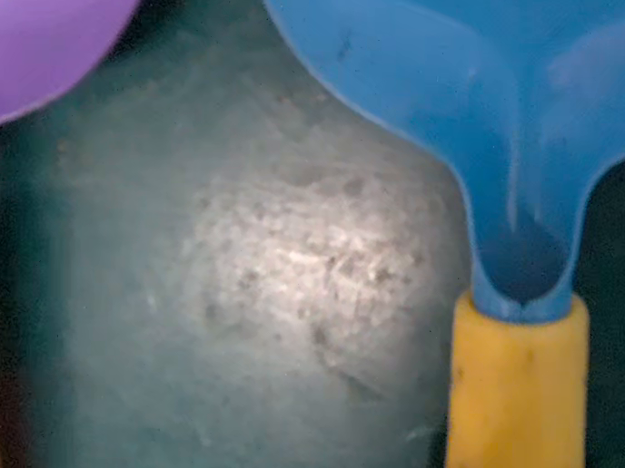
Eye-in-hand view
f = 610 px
measured depth of pixel (568, 77) - 69 millimeters
estimated depth of pixel (76, 78) - 97 millimeters
greater camera distance (pixel (24, 180), pixel (476, 465)) - pixel (24, 180)
farther from camera (pixel (284, 224) vs pixel (415, 51)) - pixel (284, 224)
